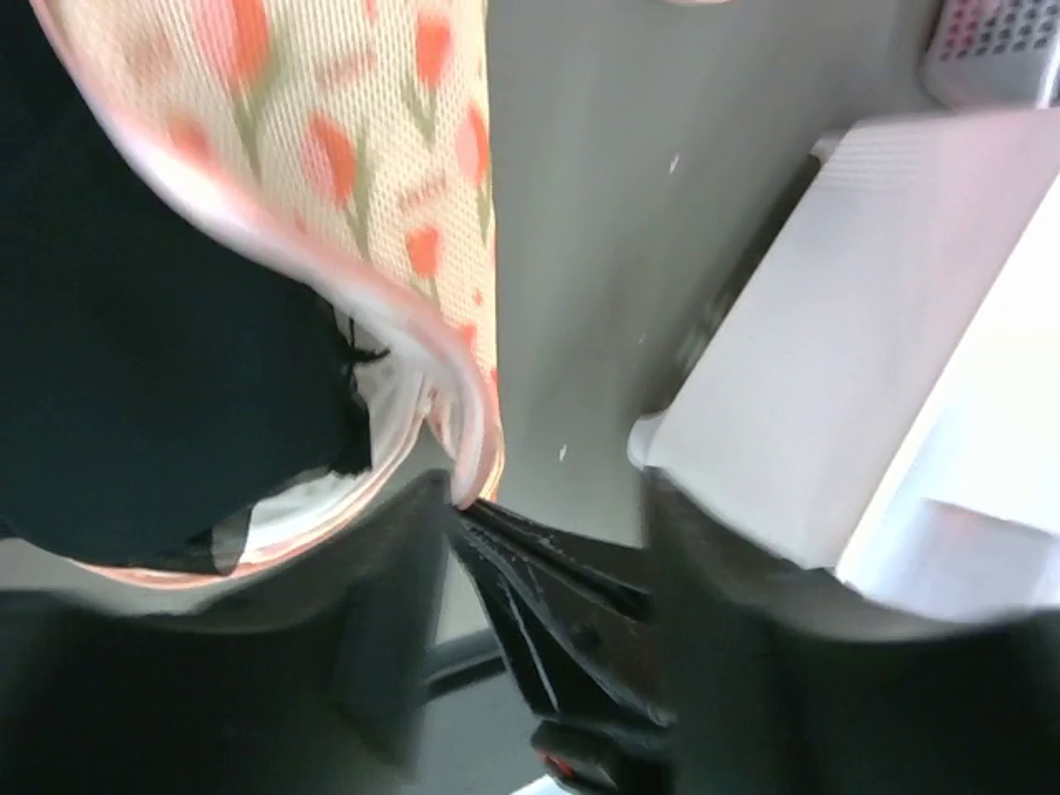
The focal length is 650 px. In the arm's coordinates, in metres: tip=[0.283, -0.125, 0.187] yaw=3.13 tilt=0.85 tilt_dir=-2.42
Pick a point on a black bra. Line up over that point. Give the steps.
Black bra: pixel (149, 332)
Going straight down, the gripper lands at: (322, 359)
Error right in the picture ≈ -0.057 m
Error up in the picture ≈ 0.023 m
Picture right, in the arm's axes = (cos(yaw), sin(yaw)) = (cos(3.13), sin(3.13)) = (-1.000, 0.012)
Picture up, in the arm's axes = (-sin(yaw), cos(yaw)) = (-0.012, -1.000)
Move = error right * picture right + error up * picture up = -0.057 * (-1.000, 0.012) + 0.023 * (-0.012, -1.000) = (0.057, -0.024) m
Goal = tip + move = (0.283, -0.125) + (0.057, -0.024) = (0.340, -0.149) m
Distance to move = sqrt(0.057^2 + (-0.024)^2) = 0.062 m
Lined up already (within 0.02 m)? 0.062 >= 0.02, so no
